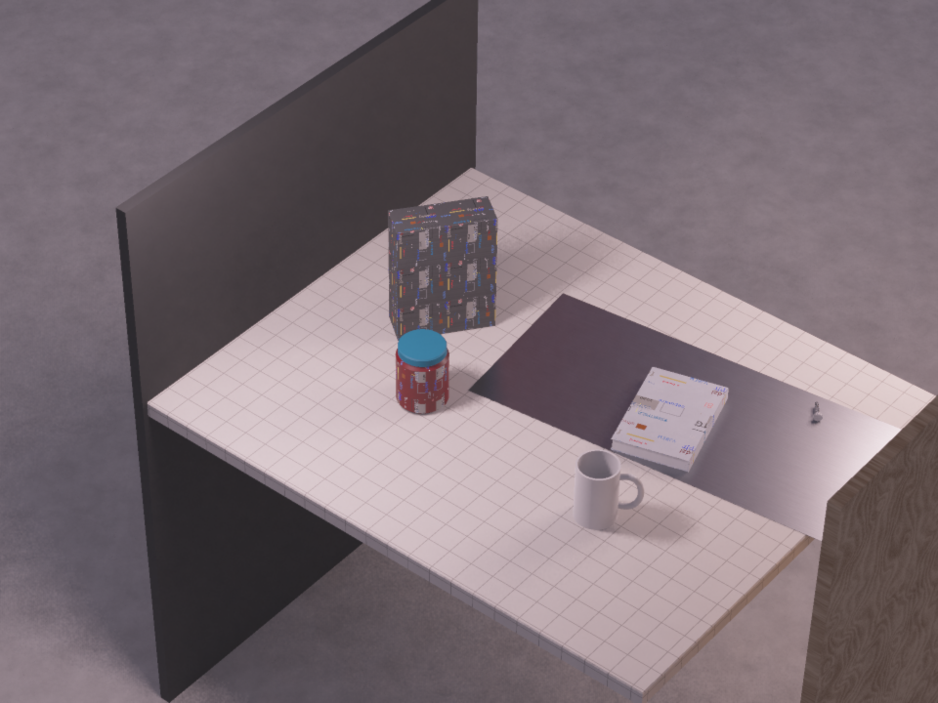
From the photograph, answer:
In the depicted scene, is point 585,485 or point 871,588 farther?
point 585,485

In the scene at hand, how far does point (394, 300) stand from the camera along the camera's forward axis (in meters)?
4.28

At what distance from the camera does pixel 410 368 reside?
4.11 meters

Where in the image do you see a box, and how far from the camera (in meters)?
(443, 267), 4.229 meters

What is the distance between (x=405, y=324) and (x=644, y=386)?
395mm

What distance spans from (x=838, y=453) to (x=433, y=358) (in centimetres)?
63.3

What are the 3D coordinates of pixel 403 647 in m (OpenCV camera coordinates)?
(-0.115, 0.517, 4.722)

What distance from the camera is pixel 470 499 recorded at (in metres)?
4.03

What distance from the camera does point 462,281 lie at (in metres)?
4.26

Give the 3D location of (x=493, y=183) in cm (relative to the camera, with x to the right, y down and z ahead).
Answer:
(4.3, -28.8, 462.7)

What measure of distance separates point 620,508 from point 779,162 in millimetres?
1998

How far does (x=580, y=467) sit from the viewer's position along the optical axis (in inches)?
156.29

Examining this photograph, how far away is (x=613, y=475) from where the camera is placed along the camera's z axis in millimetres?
3923

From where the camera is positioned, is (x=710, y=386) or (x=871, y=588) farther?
(x=710, y=386)

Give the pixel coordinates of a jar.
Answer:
(422, 371)

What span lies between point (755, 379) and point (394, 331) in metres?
0.58

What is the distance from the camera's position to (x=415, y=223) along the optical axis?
13.728ft

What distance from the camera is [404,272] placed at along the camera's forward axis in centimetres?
421.7

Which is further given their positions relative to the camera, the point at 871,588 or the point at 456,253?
the point at 456,253
